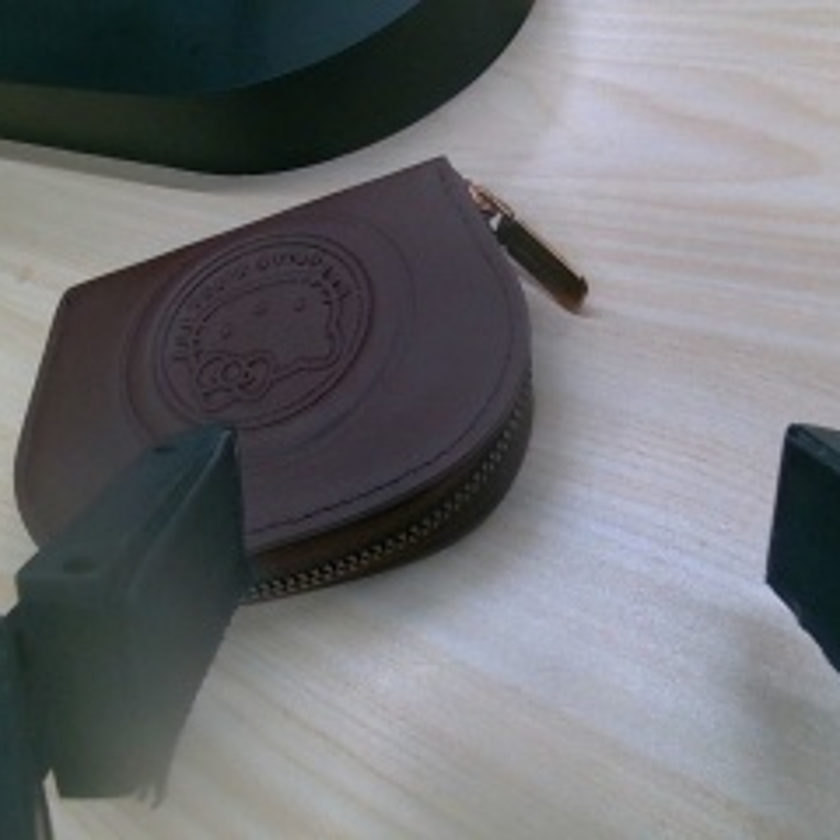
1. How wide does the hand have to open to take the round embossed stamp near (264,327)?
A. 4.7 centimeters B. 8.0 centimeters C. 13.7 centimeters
A. 4.7 centimeters
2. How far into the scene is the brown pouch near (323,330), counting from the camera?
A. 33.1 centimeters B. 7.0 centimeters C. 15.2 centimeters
C. 15.2 centimeters
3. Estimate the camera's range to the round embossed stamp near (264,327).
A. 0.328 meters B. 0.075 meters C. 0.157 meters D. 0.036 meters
C. 0.157 meters
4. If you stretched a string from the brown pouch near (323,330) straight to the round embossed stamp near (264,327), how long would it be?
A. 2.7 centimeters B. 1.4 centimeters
B. 1.4 centimeters
